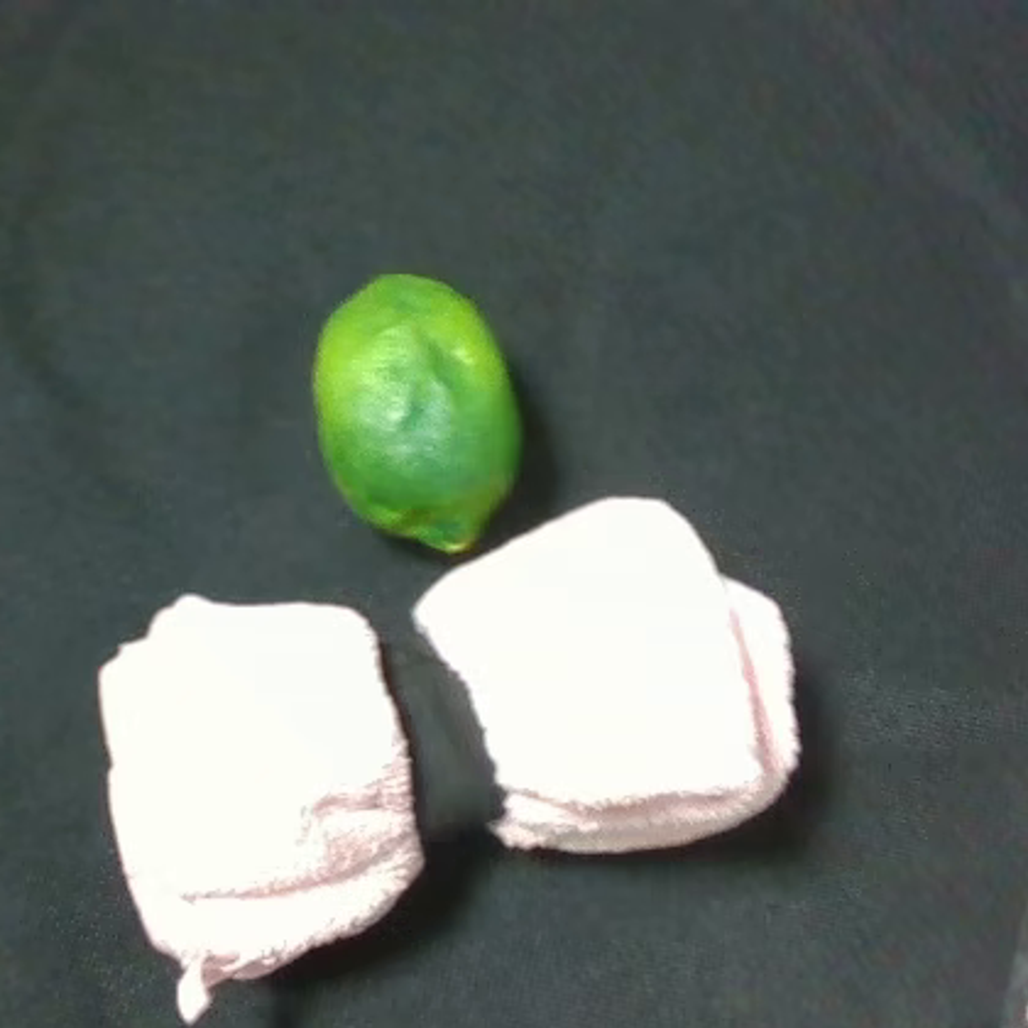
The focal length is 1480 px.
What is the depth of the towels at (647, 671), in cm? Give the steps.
Physical span ≈ 8.9 cm
Edge pixels: (482, 735), (784, 619)
Apparent span = sqrt((784 - 482)^2 + (735 - 619)^2) = 324 px
Depth = focal length * physical span / apparent span = 1480 * 8.9 / 324 = 40.7 cm
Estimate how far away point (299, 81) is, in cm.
53.9
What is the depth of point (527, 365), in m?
0.49
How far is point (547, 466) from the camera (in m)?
0.48
